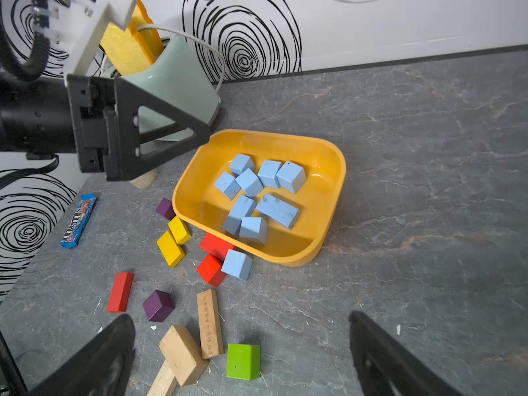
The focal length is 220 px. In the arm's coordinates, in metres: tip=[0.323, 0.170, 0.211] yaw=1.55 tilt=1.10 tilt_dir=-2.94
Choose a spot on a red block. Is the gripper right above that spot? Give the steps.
Red block: pixel (211, 269)
Going straight down, the gripper lands at: (312, 344)
Error right in the picture ≈ -0.121 m
Error up in the picture ≈ 0.084 m
Picture right, in the arm's axes = (cos(yaw), sin(yaw)) = (cos(1.55), sin(1.55)) = (0.021, 1.000)
Picture up, in the arm's axes = (-sin(yaw), cos(yaw)) = (-1.000, 0.021)
Move = error right × picture right + error up × picture up = -0.121 × (0.021, 1.000) + 0.084 × (-1.000, 0.021) = (-0.087, -0.119) m
New position = tip + move = (0.323, 0.170) + (-0.087, -0.119) = (0.236, 0.051) m
Length of the move = √((-0.087)² + (-0.119)²) = 0.147 m
Lined up (within 0.02 m)? 0.147 ≥ 0.02, so no
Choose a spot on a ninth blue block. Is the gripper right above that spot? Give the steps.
Ninth blue block: pixel (236, 264)
Going straight down, the gripper lands at: (312, 344)
Error right in the picture ≈ -0.082 m
Error up in the picture ≈ 0.085 m
Picture right, in the arm's axes = (cos(yaw), sin(yaw)) = (cos(1.55), sin(1.55)) = (0.021, 1.000)
Picture up, in the arm's axes = (-sin(yaw), cos(yaw)) = (-1.000, 0.021)
Move = error right × picture right + error up × picture up = -0.082 × (0.021, 1.000) + 0.085 × (-1.000, 0.021) = (-0.087, -0.080) m
New position = tip + move = (0.323, 0.170) + (-0.087, -0.080) = (0.236, 0.090) m
Length of the move = √((-0.087)² + (-0.080)²) = 0.118 m
Lined up (within 0.02 m)? 0.118 ≥ 0.02, so no
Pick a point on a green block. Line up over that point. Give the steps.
Green block: pixel (244, 361)
Going straight down, the gripper lands at: (312, 344)
Error right in the picture ≈ -0.072 m
Error up in the picture ≈ -0.015 m
Picture right, in the arm's axes = (cos(yaw), sin(yaw)) = (cos(1.55), sin(1.55)) = (0.021, 1.000)
Picture up, in the arm's axes = (-sin(yaw), cos(yaw)) = (-1.000, 0.021)
Move = error right × picture right + error up × picture up = -0.072 × (0.021, 1.000) + (-0.015) × (-1.000, 0.021) = (0.013, -0.072) m
New position = tip + move = (0.323, 0.170) + (0.013, -0.072) = (0.336, 0.098) m
Length of the move = √(0.013² + (-0.072)²) = 0.073 m
Lined up before moving (within 0.02 m)? 0.073 ≥ 0.02, so no
